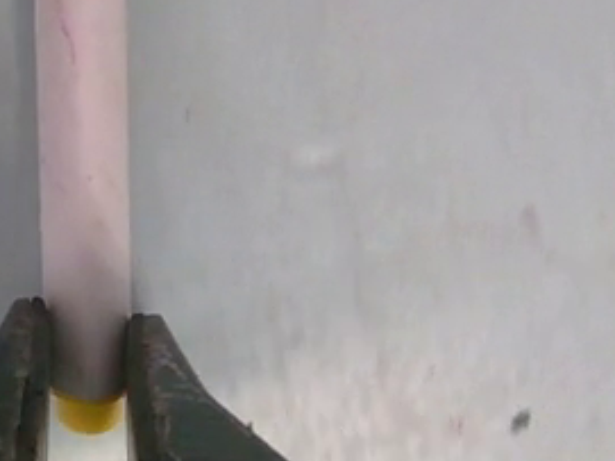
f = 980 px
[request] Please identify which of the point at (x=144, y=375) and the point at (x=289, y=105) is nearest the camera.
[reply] The point at (x=144, y=375)
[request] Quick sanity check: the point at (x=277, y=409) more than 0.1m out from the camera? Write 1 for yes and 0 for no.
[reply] 1
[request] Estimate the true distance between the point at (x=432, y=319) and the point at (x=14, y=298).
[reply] Around 0.068m
